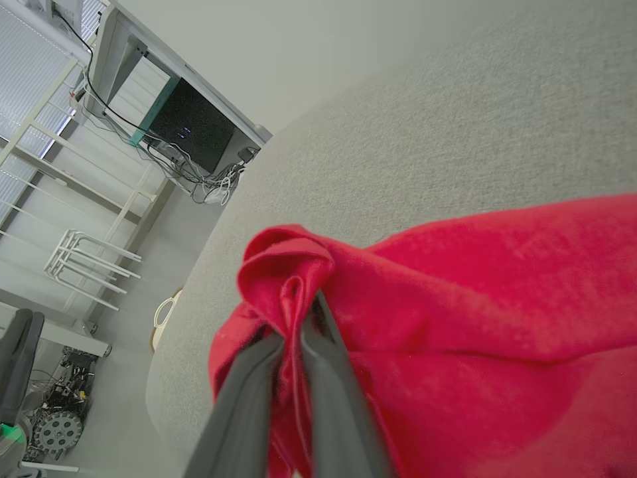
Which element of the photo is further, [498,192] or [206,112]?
[206,112]

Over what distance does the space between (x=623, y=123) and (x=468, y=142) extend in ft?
0.275

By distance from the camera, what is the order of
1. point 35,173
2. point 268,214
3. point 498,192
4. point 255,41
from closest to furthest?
point 498,192 < point 268,214 < point 255,41 < point 35,173

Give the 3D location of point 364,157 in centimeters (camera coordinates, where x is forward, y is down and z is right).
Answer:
(33.4, -8.2, 4.5)

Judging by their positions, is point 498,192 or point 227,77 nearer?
point 498,192

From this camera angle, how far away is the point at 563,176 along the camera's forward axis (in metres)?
0.176

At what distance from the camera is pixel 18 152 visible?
217.6 centimetres

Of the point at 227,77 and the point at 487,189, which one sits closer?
the point at 487,189

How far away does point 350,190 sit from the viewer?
314 millimetres

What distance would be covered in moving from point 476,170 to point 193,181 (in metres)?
1.838

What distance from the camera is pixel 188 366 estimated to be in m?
0.354

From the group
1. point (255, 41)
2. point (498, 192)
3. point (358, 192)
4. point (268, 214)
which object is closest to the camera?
point (498, 192)

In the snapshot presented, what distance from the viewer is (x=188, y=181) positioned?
6.055 feet

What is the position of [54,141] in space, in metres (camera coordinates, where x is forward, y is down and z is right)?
(2.284, -0.753, -2.039)

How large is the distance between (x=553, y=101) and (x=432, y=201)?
3.60 inches

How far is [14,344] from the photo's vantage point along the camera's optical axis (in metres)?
0.172

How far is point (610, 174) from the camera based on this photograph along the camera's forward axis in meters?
0.161

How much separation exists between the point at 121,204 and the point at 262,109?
2252 millimetres

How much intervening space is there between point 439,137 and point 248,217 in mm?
282

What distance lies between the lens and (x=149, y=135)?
153.1 centimetres

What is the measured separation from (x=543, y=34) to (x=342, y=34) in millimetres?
506

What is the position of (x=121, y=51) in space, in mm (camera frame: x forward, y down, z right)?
(970, -603, -632)

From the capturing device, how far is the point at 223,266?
42.9 cm
